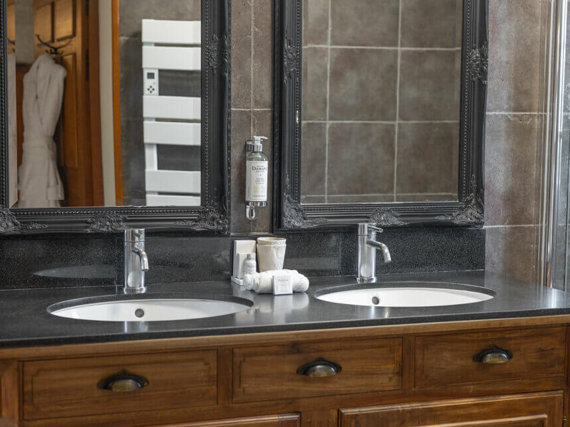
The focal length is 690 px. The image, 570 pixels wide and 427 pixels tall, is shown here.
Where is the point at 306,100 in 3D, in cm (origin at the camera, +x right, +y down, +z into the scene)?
(7, -34, 206)

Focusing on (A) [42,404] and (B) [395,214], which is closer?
(A) [42,404]

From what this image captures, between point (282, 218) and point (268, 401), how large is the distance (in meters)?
0.65

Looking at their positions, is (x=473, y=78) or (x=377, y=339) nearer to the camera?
(x=377, y=339)

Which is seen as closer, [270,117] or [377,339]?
[377,339]

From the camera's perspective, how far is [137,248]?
6.11 ft

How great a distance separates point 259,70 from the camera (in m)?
2.03

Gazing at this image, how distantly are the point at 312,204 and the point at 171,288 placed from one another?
49 cm

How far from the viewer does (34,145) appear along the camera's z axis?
6.10 feet

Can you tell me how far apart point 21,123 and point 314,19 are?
89 centimetres

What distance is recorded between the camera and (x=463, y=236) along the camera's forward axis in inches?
88.4

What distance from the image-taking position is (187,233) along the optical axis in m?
1.99

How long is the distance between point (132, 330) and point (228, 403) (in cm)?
28

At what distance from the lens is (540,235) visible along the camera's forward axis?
90.7 inches

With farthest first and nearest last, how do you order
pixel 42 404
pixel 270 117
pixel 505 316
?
1. pixel 270 117
2. pixel 505 316
3. pixel 42 404

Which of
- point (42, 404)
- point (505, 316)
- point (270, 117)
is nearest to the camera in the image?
point (42, 404)

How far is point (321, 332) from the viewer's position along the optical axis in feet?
5.12

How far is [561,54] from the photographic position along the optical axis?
85.5 inches

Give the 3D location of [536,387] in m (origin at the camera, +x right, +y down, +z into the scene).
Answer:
(0.64, 0.44, 1.75)

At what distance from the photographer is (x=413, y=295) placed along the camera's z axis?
80.4 inches

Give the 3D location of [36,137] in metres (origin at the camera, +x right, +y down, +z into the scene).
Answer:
(-0.67, -0.21, 1.86)

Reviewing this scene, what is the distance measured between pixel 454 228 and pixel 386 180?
0.96 ft

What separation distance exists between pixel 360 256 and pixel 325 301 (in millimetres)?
324
